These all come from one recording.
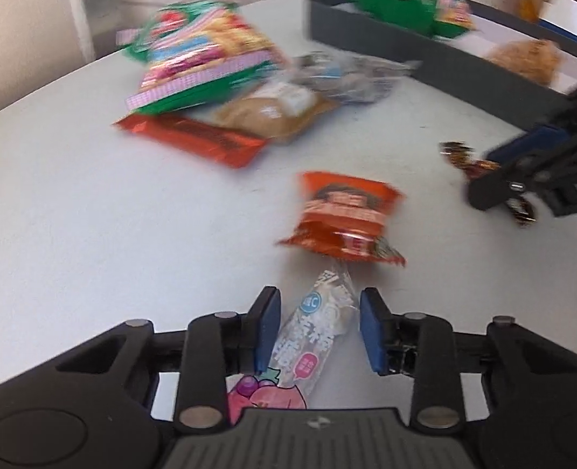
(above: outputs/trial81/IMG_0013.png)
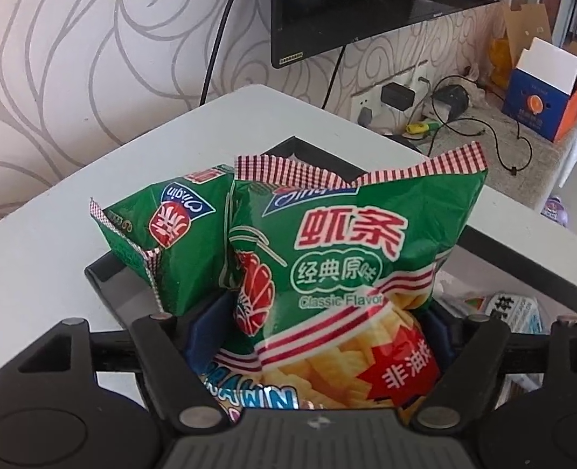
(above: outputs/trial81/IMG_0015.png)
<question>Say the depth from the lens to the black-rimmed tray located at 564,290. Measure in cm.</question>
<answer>19.0cm</answer>
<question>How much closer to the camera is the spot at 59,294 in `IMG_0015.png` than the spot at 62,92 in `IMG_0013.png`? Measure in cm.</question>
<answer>10.6cm</answer>
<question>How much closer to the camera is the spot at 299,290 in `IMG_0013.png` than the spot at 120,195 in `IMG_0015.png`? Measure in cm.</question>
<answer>12.1cm</answer>
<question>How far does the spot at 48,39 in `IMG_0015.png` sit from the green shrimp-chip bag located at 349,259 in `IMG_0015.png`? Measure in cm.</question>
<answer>40.2cm</answer>
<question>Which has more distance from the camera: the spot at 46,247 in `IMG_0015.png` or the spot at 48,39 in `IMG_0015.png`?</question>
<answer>the spot at 48,39 in `IMG_0015.png`</answer>
